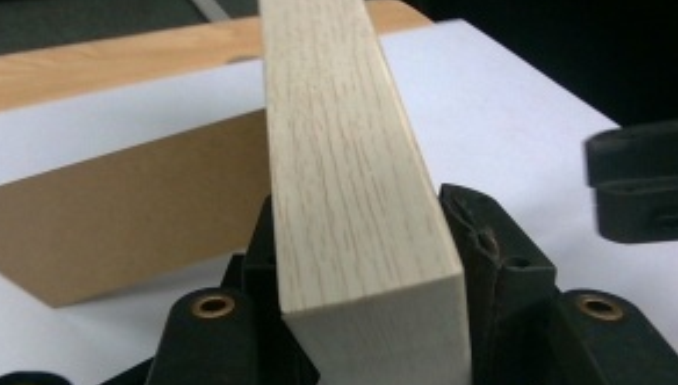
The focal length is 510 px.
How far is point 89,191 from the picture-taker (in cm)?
23.4

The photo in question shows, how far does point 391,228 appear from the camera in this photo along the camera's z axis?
69 mm

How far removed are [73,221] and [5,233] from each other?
1.38 inches

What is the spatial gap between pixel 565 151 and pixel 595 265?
0.12 m

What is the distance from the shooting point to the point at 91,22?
5.142ft

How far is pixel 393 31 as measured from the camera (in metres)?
0.55

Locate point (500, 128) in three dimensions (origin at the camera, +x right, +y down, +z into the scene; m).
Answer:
(0.134, -0.053, 0.423)

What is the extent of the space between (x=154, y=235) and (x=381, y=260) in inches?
7.39

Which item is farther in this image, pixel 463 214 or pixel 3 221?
pixel 3 221

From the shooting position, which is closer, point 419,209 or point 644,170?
point 419,209

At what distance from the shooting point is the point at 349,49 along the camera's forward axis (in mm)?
100

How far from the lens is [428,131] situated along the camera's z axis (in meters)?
0.40

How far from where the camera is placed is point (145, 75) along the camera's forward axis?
1.347ft

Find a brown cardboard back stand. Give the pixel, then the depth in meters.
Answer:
(126,205), 0.232 meters

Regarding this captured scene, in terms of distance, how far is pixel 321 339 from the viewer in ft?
0.22

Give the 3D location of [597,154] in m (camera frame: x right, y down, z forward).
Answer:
(0.112, -0.016, 0.221)

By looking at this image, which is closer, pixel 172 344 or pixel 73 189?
pixel 172 344

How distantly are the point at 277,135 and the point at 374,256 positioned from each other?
31 millimetres
